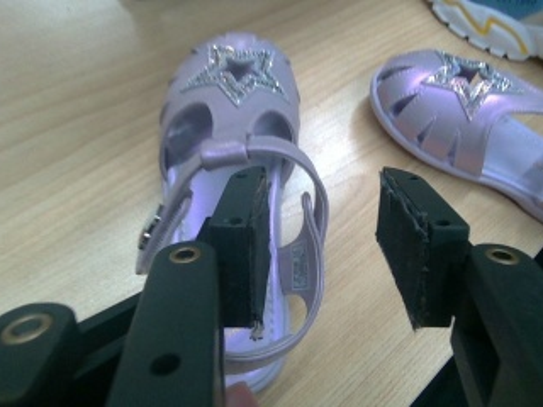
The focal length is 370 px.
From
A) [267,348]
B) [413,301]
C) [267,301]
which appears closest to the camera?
[413,301]

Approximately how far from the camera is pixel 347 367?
0.167m

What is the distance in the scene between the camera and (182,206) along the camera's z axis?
12.6 cm

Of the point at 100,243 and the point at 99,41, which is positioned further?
the point at 99,41

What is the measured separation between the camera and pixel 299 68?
23.7 centimetres

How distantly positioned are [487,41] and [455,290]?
0.872 ft

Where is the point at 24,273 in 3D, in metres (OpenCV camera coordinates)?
(-0.107, 0.031, 0.168)

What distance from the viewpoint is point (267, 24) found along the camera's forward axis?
0.250 meters

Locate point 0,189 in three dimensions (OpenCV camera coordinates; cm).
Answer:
(-12.6, -0.7, 18.2)

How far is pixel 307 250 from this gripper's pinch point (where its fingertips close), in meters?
0.031

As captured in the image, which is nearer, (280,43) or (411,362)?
(411,362)

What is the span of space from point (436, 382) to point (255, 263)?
5.84 inches

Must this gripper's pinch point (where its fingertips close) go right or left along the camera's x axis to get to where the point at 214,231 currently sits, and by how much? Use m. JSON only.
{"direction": "left", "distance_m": 0.031}

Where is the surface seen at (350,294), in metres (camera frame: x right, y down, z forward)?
(0.040, 0.045, 0.181)

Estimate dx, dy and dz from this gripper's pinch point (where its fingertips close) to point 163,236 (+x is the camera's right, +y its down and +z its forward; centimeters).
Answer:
(-5.5, 0.9, 1.7)

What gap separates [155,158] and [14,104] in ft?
0.254

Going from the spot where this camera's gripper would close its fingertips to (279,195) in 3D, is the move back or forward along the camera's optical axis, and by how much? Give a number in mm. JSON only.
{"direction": "forward", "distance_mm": 74}

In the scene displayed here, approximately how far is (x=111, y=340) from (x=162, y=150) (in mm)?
113

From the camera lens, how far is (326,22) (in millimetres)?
259

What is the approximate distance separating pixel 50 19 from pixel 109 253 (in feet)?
0.497

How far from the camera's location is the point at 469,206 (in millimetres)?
212

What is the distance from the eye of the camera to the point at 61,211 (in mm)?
181

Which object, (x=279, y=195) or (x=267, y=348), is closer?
(x=267, y=348)

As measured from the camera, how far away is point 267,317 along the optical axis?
0.511 feet

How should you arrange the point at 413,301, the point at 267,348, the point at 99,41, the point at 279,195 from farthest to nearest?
the point at 99,41 → the point at 279,195 → the point at 267,348 → the point at 413,301

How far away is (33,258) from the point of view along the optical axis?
0.171 meters
